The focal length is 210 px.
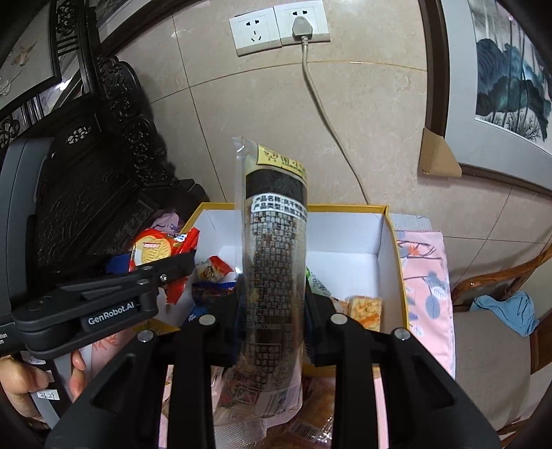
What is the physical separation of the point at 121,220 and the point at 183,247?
0.424 metres

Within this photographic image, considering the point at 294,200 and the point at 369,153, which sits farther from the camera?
the point at 369,153

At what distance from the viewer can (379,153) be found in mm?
367

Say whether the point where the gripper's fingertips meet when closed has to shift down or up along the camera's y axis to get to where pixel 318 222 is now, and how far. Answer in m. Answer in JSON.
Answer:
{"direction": "up", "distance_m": 0.042}

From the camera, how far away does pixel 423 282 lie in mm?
299

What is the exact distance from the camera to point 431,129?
0.878ft

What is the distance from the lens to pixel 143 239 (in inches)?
6.10

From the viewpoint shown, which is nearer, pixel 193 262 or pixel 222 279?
pixel 193 262

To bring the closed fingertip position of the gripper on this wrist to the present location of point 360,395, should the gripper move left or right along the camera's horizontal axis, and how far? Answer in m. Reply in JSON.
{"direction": "right", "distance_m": 0.023}

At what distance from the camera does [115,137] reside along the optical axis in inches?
15.00

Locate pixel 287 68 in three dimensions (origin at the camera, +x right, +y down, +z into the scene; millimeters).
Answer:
(23, -278, 300)

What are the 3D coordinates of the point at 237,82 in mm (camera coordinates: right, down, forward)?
(-72, -278, 337)

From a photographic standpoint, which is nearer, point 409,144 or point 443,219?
point 409,144

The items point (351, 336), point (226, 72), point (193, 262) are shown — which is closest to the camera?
point (351, 336)

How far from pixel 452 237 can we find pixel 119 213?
0.891m

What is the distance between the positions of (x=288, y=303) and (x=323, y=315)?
1.6 cm

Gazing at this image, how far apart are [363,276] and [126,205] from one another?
570 millimetres

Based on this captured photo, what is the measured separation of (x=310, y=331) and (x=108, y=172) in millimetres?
554

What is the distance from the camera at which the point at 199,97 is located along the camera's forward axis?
14.75 inches

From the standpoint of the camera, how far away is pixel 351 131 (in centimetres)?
35.5

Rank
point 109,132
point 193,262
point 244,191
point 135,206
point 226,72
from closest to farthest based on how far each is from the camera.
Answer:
1. point 244,191
2. point 193,262
3. point 226,72
4. point 109,132
5. point 135,206

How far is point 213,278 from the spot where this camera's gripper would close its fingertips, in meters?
0.253

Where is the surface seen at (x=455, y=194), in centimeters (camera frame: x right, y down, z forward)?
(42.3, -7.4, 35.6)

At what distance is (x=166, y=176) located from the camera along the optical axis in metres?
0.449

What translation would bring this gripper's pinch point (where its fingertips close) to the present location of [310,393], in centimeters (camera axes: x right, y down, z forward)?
(4.7, 18.4, 8.4)

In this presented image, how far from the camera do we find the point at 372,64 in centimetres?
25.2

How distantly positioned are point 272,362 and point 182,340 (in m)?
0.043
